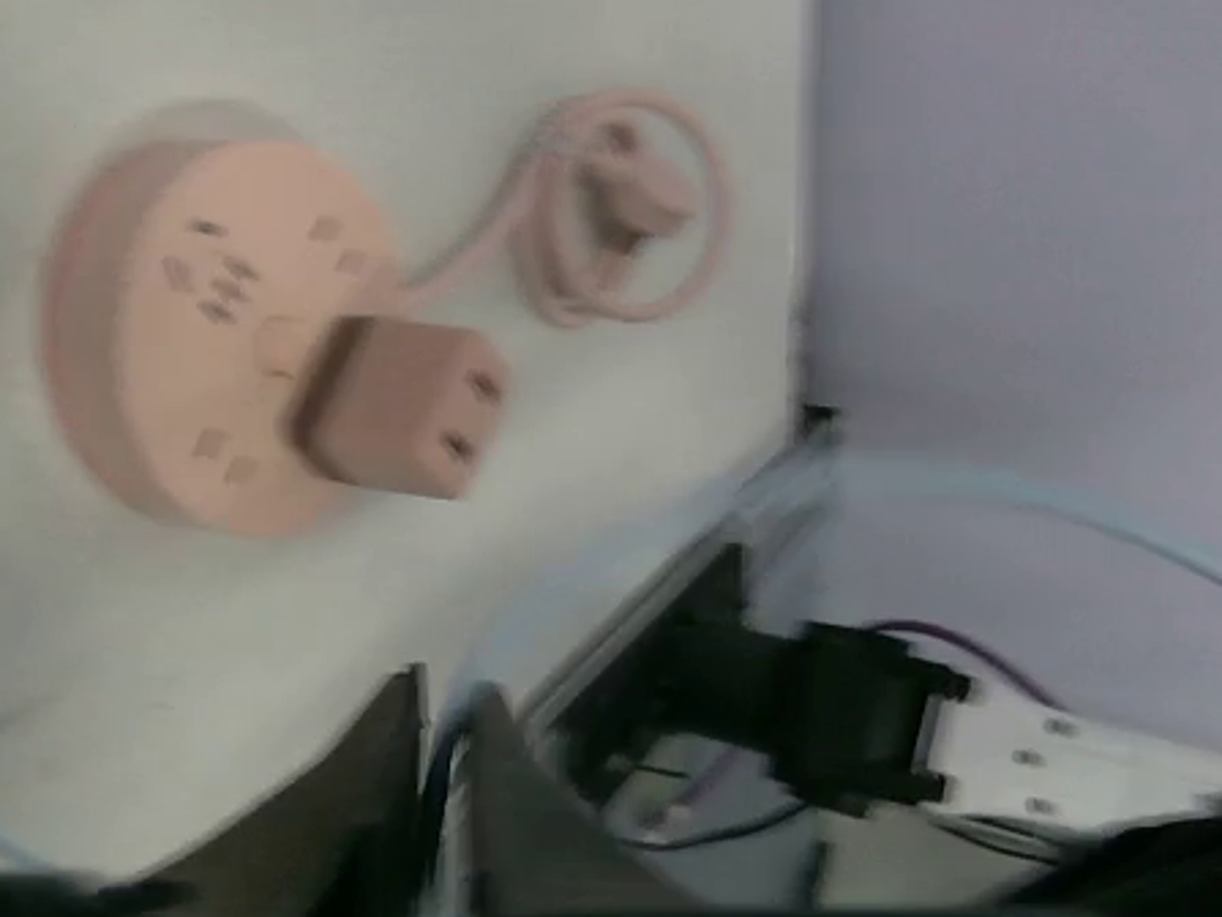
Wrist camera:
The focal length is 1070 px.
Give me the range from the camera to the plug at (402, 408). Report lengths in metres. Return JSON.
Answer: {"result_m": 0.262}
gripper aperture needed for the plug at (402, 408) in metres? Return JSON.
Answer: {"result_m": 0.050}
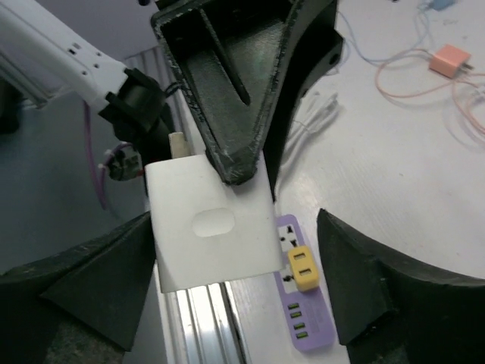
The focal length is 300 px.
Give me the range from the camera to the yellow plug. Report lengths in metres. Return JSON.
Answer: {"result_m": 0.321}
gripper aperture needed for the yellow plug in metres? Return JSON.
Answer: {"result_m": 0.025}
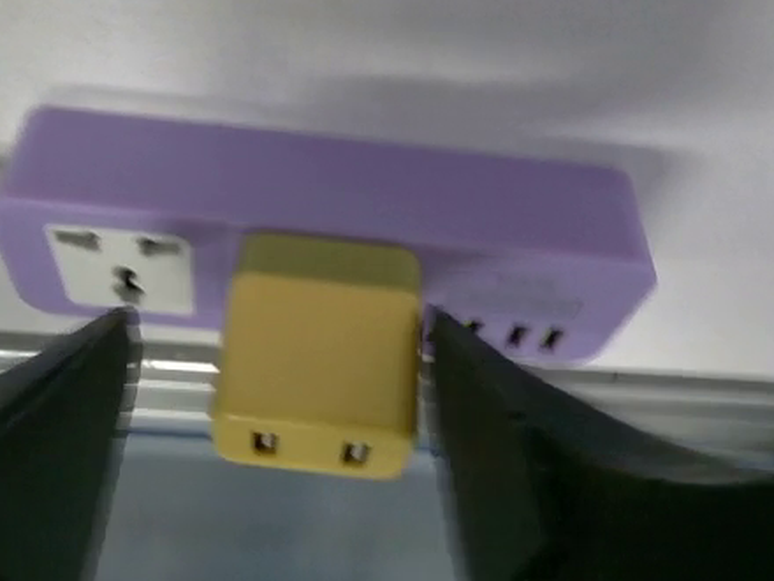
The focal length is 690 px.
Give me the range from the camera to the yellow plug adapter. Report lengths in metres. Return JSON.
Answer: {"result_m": 0.137}
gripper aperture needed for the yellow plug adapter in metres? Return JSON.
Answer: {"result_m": 0.039}
